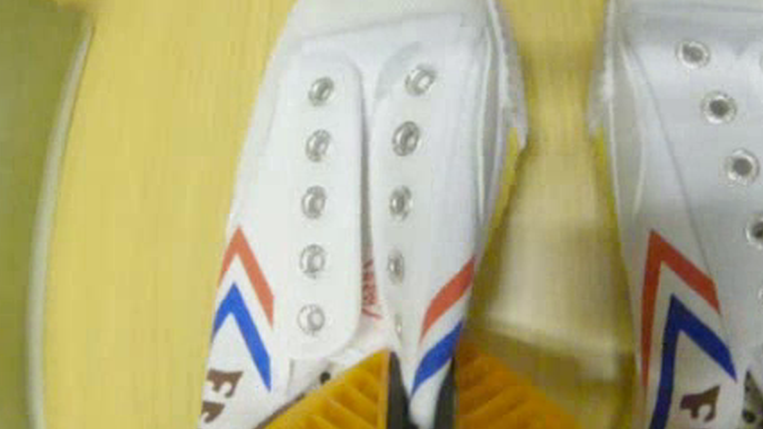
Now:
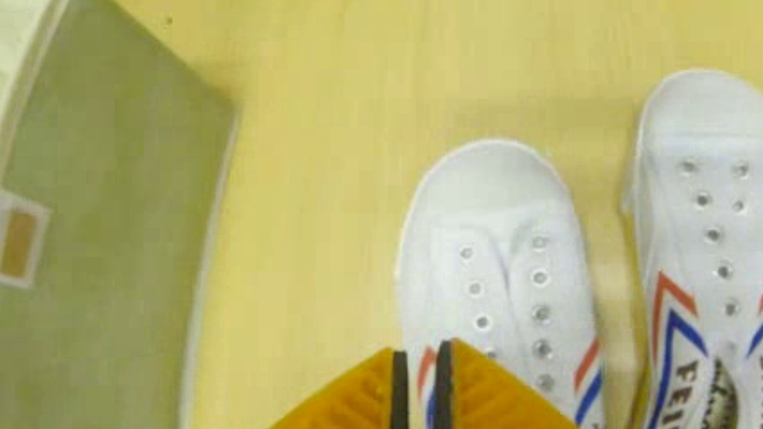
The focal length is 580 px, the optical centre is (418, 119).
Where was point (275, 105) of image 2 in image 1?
[131, 17]
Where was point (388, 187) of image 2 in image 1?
[252, 111]
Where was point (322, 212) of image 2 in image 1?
[170, 151]
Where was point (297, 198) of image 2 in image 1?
[143, 133]
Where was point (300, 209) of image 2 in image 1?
[146, 147]
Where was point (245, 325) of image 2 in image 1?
[86, 306]
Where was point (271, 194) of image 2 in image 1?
[116, 131]
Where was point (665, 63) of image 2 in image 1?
out of view
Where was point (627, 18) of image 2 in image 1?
out of view
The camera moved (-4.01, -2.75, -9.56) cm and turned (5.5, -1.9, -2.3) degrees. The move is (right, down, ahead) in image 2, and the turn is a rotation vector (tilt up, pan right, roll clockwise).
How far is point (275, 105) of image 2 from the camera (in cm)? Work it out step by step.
Same point in image 1: (131, 17)
Lens distortion: too large to triangulate
Estimated depth ≈ 36.2 cm
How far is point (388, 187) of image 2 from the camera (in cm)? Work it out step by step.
Same point in image 1: (252, 111)
Lens distortion: too large to triangulate
Estimated depth ≈ 31.3 cm
